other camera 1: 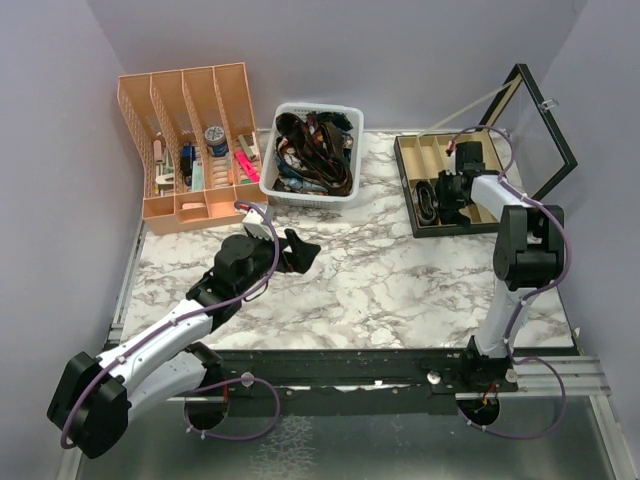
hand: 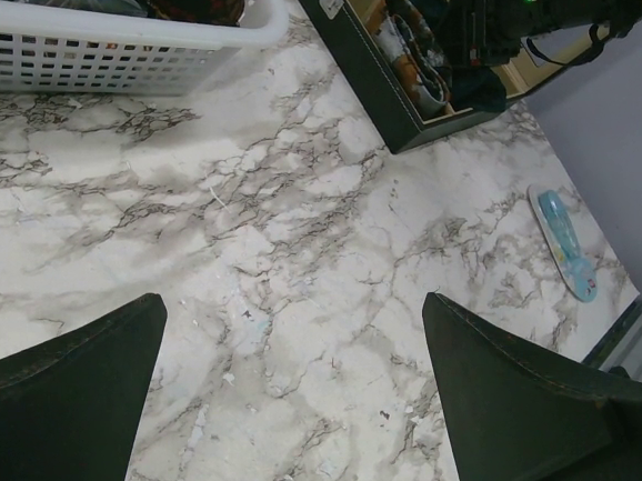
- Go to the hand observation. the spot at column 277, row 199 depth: 36.9 cm
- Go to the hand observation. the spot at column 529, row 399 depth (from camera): 8.0 cm
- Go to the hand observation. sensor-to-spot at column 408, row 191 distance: 46.2 cm
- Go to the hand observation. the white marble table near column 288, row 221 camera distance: 36.7 cm
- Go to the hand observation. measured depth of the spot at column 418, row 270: 42.5 cm
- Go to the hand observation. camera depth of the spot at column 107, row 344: 10.6 cm
